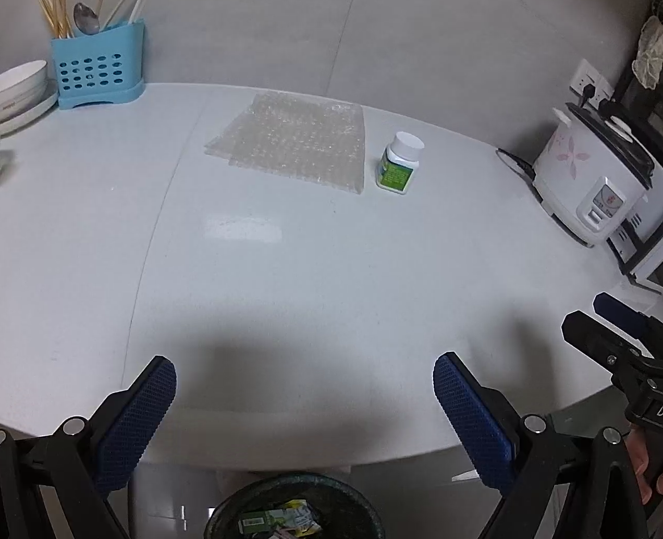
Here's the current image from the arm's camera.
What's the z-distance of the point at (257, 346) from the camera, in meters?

0.222 m.

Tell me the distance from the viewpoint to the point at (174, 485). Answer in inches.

27.9 in.

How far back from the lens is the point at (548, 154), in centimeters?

50.1 cm.

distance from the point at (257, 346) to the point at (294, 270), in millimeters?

77 mm.

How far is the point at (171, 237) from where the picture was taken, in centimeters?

25.8 cm.

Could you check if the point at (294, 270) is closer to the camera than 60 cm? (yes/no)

Yes.

